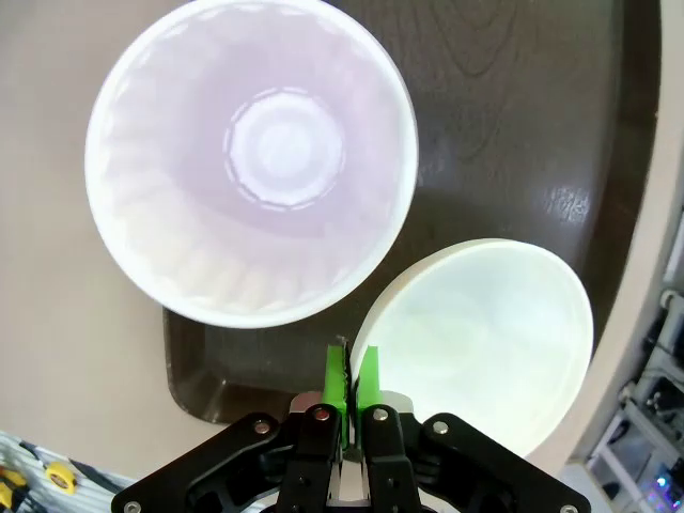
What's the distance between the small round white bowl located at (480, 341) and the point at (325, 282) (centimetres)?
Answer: 8.7
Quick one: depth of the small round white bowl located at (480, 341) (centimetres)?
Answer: 16.5
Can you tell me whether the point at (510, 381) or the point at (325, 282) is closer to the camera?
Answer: point at (325, 282)
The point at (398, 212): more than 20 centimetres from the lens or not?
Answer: No
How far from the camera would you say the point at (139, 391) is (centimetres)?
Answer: 25.2
